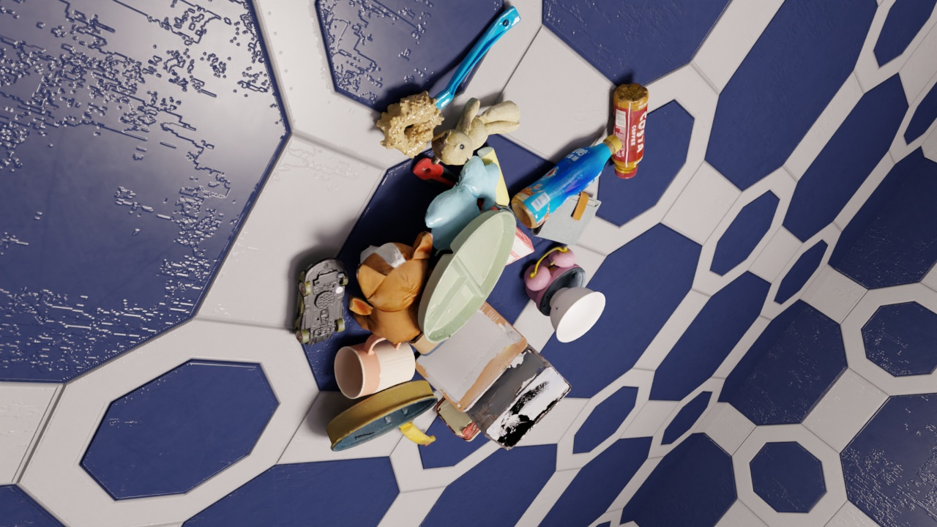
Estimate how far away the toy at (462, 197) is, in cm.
97.8
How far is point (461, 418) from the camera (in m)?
1.307
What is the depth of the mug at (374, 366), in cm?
108.1
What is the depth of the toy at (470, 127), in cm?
94.1
